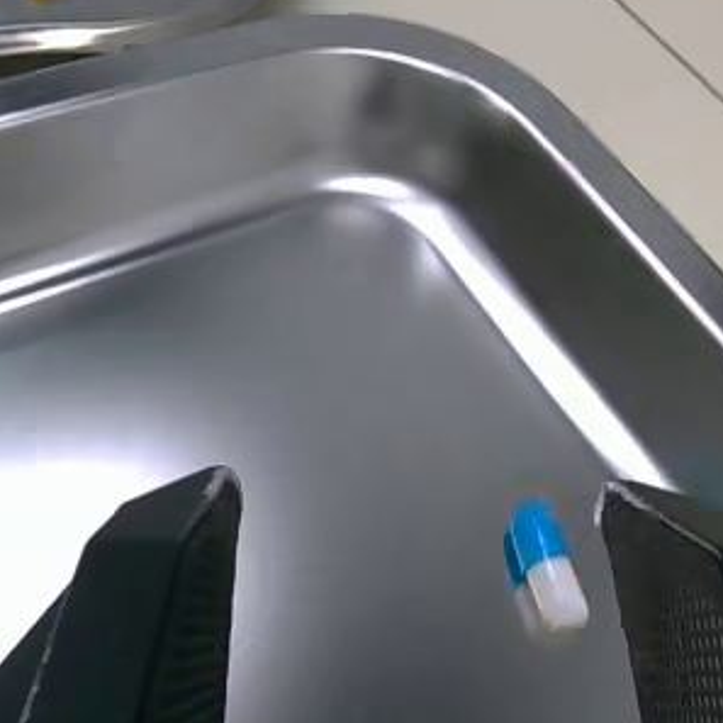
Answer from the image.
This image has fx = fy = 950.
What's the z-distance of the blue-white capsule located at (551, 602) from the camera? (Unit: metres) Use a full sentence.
From the lens, the blue-white capsule located at (551, 602) is about 0.154 metres away.
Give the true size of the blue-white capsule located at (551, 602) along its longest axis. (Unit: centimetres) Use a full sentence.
The length of the blue-white capsule located at (551, 602) is about 2.2 centimetres.
